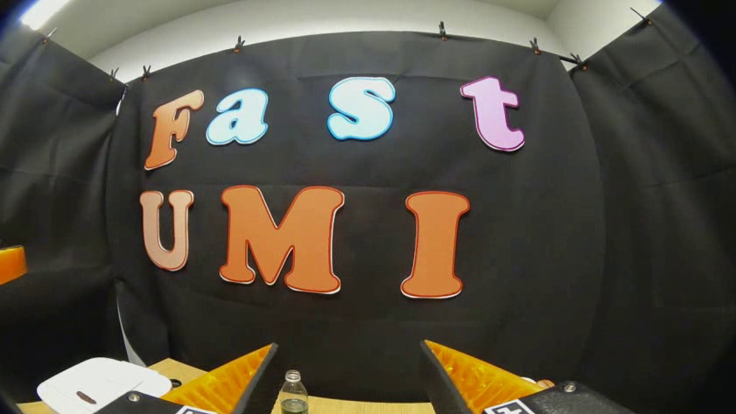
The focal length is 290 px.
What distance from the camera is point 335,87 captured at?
2.457 feet

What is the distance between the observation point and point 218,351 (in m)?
0.670

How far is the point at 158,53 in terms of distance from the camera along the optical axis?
79.0 cm

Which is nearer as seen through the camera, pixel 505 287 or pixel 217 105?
pixel 505 287

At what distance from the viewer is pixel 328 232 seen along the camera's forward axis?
27.45 inches

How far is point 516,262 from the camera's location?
2.174 ft

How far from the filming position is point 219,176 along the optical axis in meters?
0.735

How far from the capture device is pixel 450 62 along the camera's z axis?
751mm

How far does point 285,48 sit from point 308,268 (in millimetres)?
800

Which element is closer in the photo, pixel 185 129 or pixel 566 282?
pixel 566 282

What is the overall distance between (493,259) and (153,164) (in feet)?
3.644

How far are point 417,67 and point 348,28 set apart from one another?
1.159 ft

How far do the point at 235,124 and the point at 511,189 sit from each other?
2.668ft

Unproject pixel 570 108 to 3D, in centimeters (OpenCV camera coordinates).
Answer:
(69.5, -38.6, 71.3)

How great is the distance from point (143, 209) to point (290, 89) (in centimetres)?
67.4

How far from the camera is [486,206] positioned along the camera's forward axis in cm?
68.8

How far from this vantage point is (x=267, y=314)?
2.232 ft

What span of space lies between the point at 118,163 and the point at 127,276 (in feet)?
1.603

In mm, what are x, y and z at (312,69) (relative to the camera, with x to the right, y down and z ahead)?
(-160, -486, 761)

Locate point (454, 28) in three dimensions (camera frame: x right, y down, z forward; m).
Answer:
(0.352, -0.788, 0.841)
